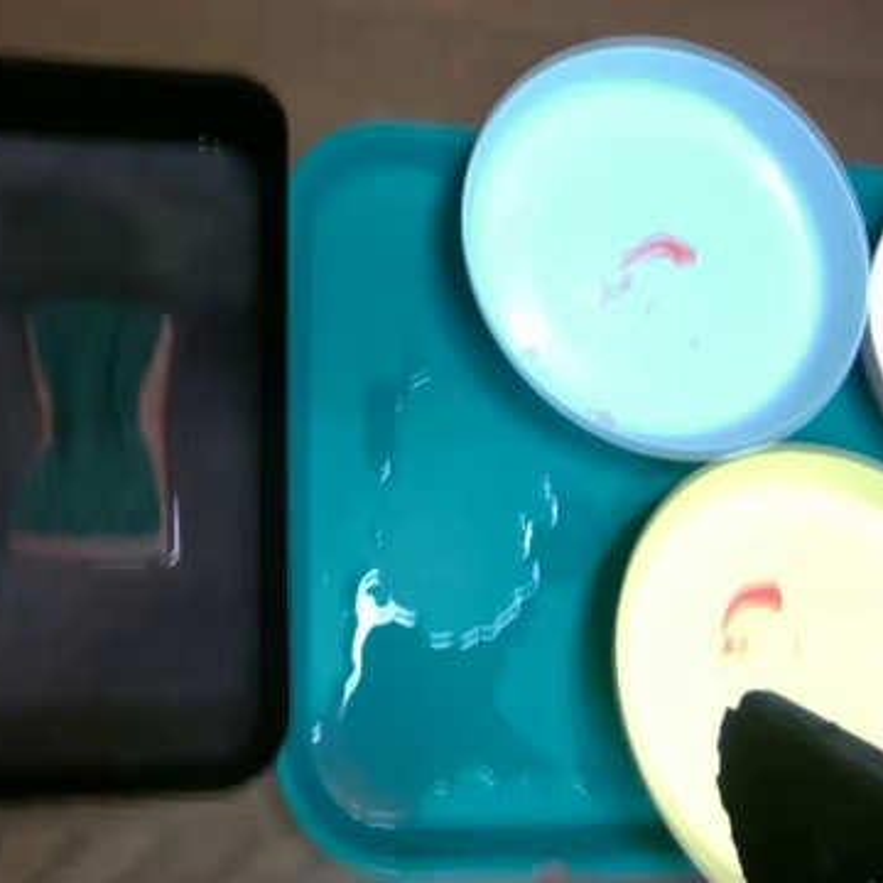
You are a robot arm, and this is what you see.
shift to point the fingers at the tray near [459, 776]: 0.045 meters to the right and 0.166 meters down
gripper tip distance to the plate near [818, 589]: 0.304 meters
the tray near [459, 776] distance along gripper axis: 0.138 meters
